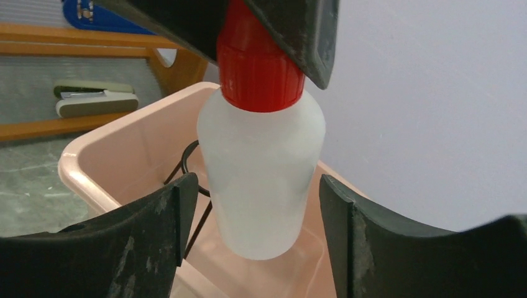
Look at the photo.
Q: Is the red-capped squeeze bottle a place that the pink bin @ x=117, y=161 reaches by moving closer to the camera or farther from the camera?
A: closer
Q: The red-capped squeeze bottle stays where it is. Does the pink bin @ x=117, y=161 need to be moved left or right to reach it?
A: right
